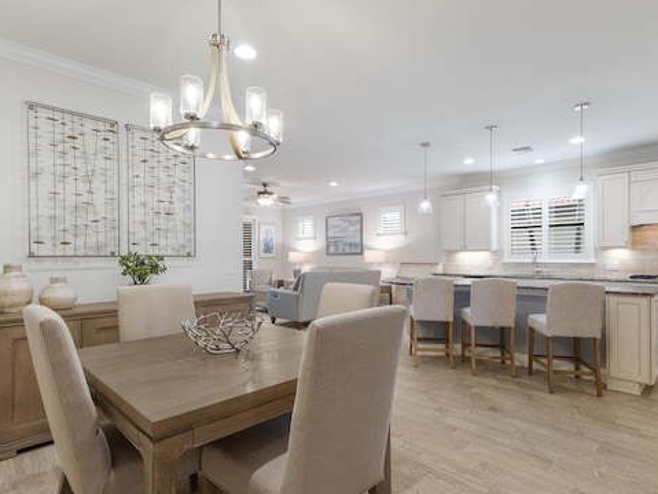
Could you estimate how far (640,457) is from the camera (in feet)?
7.14

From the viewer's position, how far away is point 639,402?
2992 millimetres

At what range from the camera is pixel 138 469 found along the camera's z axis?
134cm

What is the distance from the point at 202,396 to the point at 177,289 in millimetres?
1400

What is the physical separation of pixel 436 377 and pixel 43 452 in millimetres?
3130

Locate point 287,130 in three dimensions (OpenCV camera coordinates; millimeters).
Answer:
(-467, -1346, 4487)

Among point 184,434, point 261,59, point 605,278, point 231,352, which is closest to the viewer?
point 184,434

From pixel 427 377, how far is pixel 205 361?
106 inches

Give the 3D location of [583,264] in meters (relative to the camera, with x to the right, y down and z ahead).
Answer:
(3.75, 0.27, 5.42)

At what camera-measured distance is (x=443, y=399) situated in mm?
3148

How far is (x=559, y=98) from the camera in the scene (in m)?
3.46

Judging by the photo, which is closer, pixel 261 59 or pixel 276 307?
pixel 261 59

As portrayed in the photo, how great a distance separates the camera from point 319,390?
1054 millimetres

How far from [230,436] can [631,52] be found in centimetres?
355

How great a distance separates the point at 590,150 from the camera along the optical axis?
507 centimetres

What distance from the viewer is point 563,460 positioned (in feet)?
7.15

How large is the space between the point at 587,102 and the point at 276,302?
4.90 metres

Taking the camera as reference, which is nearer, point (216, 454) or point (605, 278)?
point (216, 454)

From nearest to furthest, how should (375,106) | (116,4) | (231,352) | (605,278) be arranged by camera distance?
(231,352), (116,4), (375,106), (605,278)

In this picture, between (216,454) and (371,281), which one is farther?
(371,281)

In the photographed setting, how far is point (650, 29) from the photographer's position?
7.90ft

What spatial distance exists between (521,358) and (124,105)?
15.1 ft

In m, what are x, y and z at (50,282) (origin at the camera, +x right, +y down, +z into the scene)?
(-1.96, 0.26, 2.78)
